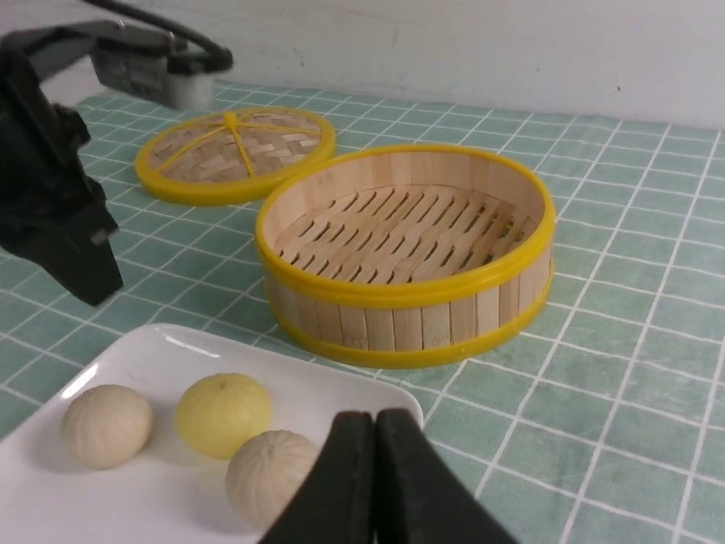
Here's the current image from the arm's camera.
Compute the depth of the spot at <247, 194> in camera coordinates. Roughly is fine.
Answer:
It's 62 cm away.
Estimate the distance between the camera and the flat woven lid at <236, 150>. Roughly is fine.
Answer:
It's about 66 cm away.
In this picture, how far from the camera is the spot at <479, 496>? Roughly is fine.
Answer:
Around 35 cm.
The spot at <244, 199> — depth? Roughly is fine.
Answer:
I'd say 63 cm.
